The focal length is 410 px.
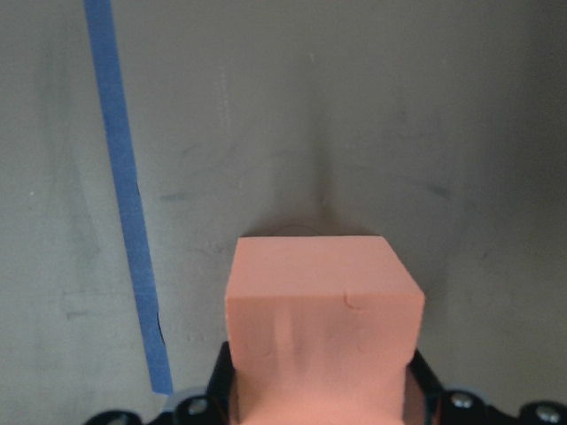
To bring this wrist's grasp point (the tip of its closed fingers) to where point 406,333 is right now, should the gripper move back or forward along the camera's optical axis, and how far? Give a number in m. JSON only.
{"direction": "back", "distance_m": 0.032}

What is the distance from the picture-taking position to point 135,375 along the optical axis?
193mm

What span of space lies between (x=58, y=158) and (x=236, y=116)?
0.074 metres

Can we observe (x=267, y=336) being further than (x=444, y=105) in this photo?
No

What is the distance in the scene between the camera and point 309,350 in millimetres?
129

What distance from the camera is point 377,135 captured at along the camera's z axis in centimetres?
16.5

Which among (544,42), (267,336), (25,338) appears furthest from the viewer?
(25,338)

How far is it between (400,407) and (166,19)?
0.160 meters

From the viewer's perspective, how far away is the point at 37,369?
0.192m

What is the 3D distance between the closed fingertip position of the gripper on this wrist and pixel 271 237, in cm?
5.2

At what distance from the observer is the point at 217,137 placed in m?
0.165

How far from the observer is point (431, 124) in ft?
0.538

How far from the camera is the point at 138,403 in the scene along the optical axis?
0.647ft

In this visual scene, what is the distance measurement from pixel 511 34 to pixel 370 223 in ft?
0.295

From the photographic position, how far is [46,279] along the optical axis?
0.180 m

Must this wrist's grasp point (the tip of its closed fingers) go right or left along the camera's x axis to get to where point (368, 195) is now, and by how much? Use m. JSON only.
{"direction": "right", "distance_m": 0.023}

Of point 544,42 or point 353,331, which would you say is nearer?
point 353,331

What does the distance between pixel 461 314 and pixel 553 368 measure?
5.6cm

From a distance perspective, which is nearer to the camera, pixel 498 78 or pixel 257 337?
pixel 257 337

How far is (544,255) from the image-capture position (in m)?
0.179

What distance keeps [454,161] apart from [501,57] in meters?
0.043

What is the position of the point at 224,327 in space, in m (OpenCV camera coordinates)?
(-0.027, 0.051, 0.187)

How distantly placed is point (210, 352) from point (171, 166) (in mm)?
87

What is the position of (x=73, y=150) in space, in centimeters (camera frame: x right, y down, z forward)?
(-8.5, -2.5, 16.5)

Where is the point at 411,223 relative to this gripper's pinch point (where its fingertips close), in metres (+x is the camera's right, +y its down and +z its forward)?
(0.042, -0.054, 0.014)

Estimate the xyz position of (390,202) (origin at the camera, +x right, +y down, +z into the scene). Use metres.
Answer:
(0.044, -0.005, 0.172)

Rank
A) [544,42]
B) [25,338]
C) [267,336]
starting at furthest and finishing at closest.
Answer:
[25,338] → [544,42] → [267,336]
